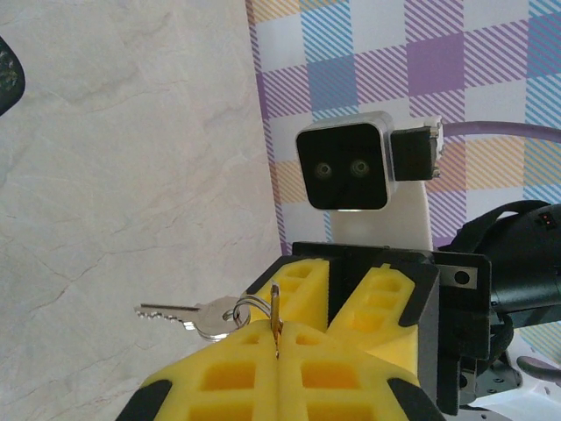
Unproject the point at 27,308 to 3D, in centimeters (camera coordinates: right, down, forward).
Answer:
(-15.5, 6.1, 21.3)

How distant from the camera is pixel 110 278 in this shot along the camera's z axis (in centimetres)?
27.7

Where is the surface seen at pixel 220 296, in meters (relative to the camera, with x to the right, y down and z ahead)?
(-0.071, 0.109, 0.442)

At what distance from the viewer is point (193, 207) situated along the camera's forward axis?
1.298ft

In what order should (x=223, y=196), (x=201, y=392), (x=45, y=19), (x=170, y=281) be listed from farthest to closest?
1. (x=223, y=196)
2. (x=170, y=281)
3. (x=45, y=19)
4. (x=201, y=392)

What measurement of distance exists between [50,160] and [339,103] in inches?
20.61

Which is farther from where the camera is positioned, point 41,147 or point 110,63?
point 110,63

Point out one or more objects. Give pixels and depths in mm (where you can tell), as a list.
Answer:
- counter (115, 175): 287 mm
- key (273, 309)

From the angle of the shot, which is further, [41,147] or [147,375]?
[147,375]

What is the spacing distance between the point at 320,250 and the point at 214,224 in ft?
0.930

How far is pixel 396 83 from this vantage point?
0.608 m

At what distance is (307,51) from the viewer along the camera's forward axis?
0.638 m

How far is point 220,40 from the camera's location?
1.582ft

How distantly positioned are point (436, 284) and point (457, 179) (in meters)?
0.568

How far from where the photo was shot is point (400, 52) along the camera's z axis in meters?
0.593

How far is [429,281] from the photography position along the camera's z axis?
12.7 centimetres

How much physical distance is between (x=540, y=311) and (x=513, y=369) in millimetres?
85

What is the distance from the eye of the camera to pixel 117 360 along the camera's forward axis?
279mm
